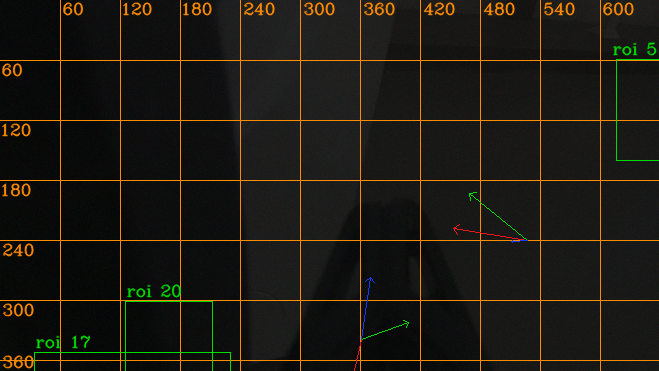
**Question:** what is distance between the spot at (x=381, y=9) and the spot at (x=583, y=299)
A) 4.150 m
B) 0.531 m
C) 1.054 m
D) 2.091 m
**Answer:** B

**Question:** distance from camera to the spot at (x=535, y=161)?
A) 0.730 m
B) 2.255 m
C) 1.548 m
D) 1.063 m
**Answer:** D

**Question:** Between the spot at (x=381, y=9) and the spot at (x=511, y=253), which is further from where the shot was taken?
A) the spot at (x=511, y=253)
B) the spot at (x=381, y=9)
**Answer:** A

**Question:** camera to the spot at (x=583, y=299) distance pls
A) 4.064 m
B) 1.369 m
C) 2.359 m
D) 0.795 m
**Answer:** D

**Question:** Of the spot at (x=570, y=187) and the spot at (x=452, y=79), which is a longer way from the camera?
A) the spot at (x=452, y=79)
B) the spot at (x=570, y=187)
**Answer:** A

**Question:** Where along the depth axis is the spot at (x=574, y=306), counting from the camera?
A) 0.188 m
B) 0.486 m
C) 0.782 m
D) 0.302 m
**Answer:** C

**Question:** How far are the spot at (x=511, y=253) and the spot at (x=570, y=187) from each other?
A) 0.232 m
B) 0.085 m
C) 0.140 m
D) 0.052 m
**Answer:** A

